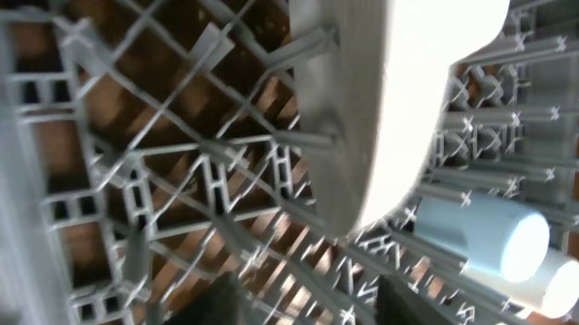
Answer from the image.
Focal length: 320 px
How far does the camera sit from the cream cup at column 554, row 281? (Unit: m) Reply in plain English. Seen from the camera, the cream cup at column 554, row 281 lies at a depth of 0.266 m.
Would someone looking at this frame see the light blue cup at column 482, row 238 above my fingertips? Yes.
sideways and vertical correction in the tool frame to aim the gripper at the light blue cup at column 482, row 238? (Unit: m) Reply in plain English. The in-plane displacement from the gripper axis to the light blue cup at column 482, row 238 amounts to 0.132 m right and 0.071 m down.
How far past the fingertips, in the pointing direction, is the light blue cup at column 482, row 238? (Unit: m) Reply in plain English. The axial distance from the jaws to the light blue cup at column 482, row 238 is 0.126 m.
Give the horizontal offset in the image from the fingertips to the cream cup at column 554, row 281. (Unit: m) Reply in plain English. Centering the tool tip on the cream cup at column 554, row 281 calls for a sideways translation of 0.209 m right.
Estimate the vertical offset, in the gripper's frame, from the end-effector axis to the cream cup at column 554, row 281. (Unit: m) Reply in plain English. The up/down move of the end effector in its own frame that lines it up with the cream cup at column 554, row 281 is 0.122 m down.
